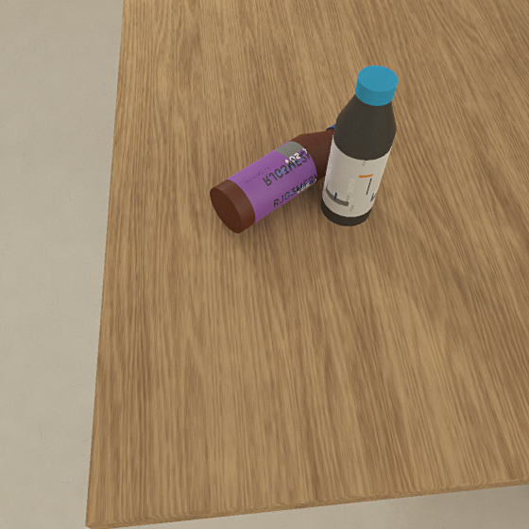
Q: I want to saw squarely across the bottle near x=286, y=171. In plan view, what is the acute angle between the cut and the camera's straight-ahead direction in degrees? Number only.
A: 41
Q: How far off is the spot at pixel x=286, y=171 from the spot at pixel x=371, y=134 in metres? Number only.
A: 0.096
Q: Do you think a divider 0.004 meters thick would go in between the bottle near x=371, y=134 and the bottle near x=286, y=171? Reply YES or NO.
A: YES
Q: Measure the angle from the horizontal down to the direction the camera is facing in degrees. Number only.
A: 57
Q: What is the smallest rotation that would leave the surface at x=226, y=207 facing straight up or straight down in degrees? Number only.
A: 90
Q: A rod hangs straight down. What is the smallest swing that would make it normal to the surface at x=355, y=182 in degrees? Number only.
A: 90
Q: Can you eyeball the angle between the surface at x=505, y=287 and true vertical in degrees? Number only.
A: 90
